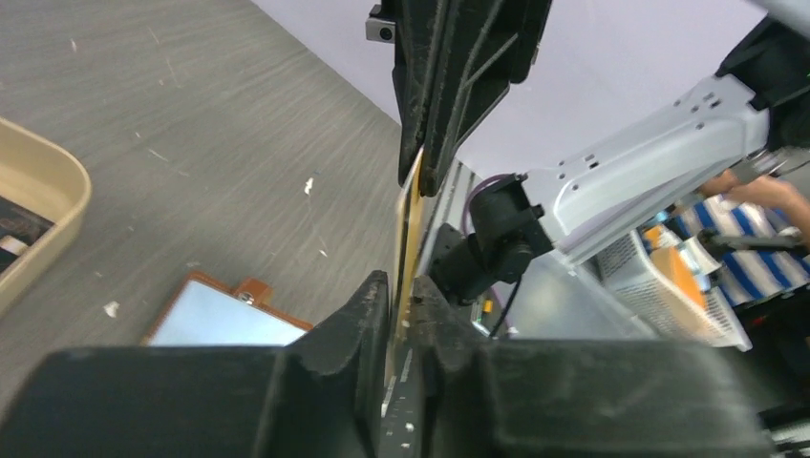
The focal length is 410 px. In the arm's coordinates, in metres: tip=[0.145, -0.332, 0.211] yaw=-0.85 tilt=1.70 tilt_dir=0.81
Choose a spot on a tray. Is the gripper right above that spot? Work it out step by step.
Tray: pixel (43, 176)
Going straight down, the gripper lands at: (220, 456)
Gap right in the image ~ -0.173 m
Gap up in the image ~ 0.128 m
Image right, in the arm's axes = (cos(yaw), sin(yaw)) = (cos(-0.85), sin(-0.85)) = (0.660, -0.751)
Image up, in the arm's axes = (-sin(yaw), cos(yaw)) = (0.751, 0.660)
Move = gap right * image right + gap up * image up = -0.173 * (0.660, -0.751) + 0.128 * (0.751, 0.660) = (-0.018, 0.214) m
Target = tip + move = (0.145, -0.332) + (-0.018, 0.214) = (0.127, -0.118) m
Length of the move = sqrt((-0.018)**2 + 0.214**2) = 0.215 m
Lined up (within 0.02 m)? 0.215 >= 0.02, so no
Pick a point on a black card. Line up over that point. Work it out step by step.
Black card: pixel (24, 226)
Going straight down, the gripper lands at: (220, 456)
Gap right in the image ~ -0.163 m
Gap up in the image ~ 0.092 m
Image right, in the arm's axes = (cos(yaw), sin(yaw)) = (cos(-0.85), sin(-0.85)) = (0.660, -0.751)
Image up, in the arm's axes = (-sin(yaw), cos(yaw)) = (0.751, 0.660)
Move = gap right * image right + gap up * image up = -0.163 * (0.660, -0.751) + 0.092 * (0.751, 0.660) = (-0.038, 0.183) m
Target = tip + move = (0.145, -0.332) + (-0.038, 0.183) = (0.107, -0.149) m
Length of the move = sqrt((-0.038)**2 + 0.183**2) = 0.187 m
Lined up before moving (within 0.02 m)? 0.187 >= 0.02, so no
